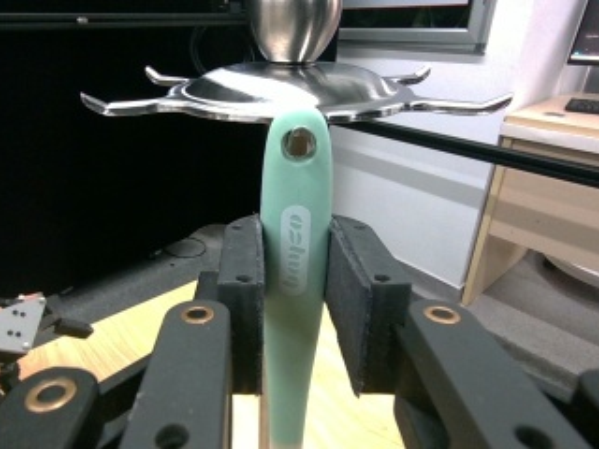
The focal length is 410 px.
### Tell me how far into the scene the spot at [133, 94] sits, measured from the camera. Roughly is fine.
approximately 1.4 m

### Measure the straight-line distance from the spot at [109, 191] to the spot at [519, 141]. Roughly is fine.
approximately 1.4 m

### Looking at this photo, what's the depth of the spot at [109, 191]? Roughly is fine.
approximately 1.5 m

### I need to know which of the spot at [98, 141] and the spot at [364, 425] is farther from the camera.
the spot at [98, 141]

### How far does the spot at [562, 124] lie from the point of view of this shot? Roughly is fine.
approximately 1.2 m

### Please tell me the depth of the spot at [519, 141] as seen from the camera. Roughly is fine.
approximately 1.3 m

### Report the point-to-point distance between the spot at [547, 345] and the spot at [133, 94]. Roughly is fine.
approximately 1.7 m

